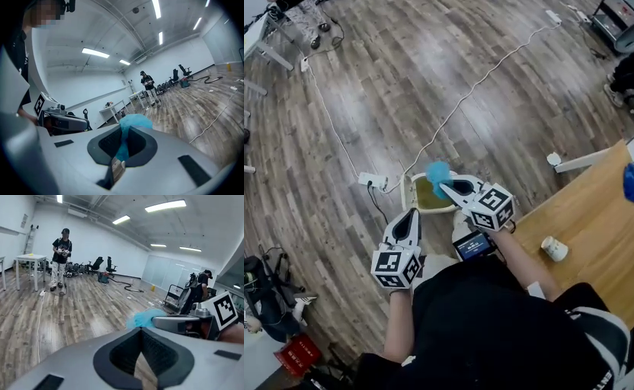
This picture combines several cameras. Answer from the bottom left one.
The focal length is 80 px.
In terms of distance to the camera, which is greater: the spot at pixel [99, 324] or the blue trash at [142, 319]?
spot at pixel [99, 324]
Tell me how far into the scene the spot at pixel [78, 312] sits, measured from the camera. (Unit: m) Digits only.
1.507
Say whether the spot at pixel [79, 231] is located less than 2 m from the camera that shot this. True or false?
false
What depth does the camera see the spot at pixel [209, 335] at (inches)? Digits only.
3.8
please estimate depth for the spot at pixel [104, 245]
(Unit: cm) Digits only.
454.9
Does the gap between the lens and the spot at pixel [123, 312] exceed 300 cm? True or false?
false
